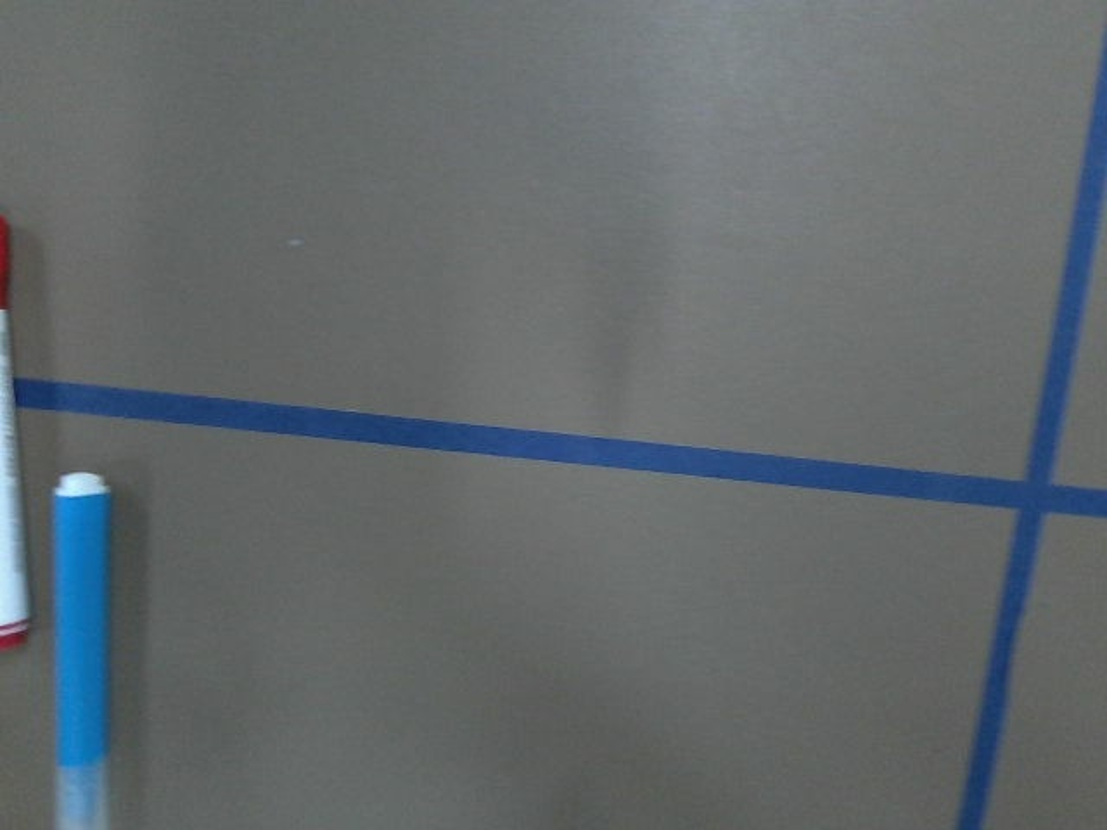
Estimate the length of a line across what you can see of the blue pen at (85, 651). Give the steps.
True span ≈ 1.7 cm
Edges: (56, 651), (108, 651)
Span in pixels = 108 - 56 = 52 px
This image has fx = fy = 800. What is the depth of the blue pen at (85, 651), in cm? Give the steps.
Distance = focal length · true span / span in pixels = 800 · 1.7 / 52 = 26.2 cm
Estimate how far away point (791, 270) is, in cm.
27.5
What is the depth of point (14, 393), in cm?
26.9
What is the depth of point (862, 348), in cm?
27.8
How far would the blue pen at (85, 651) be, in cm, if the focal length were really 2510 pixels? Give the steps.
Distance = focal length · true span / span in pixels = 2510 · 1.7 / 52 = 82.1 cm
